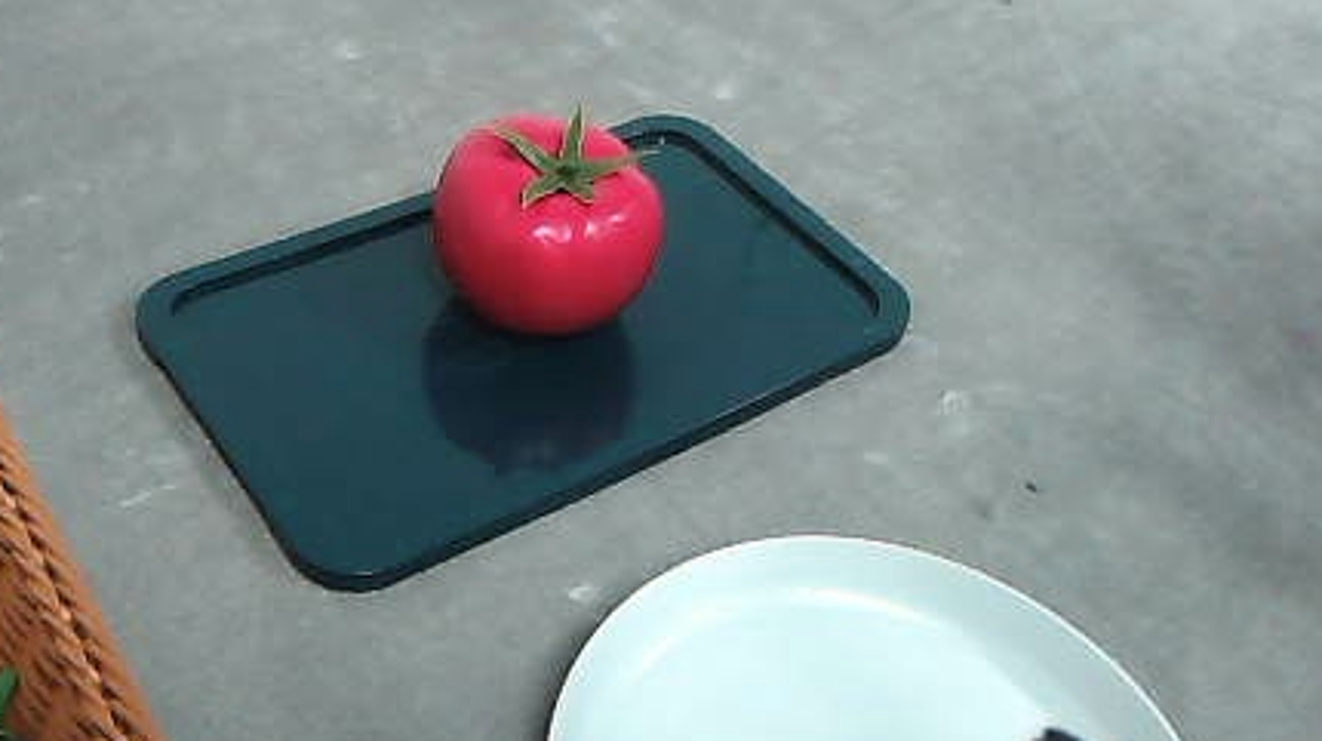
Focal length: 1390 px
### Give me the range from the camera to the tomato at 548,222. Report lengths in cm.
The range from the camera to the tomato at 548,222 is 48.0 centimeters.

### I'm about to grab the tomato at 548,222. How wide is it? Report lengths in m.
Edge to edge, the tomato at 548,222 spans 0.081 meters.

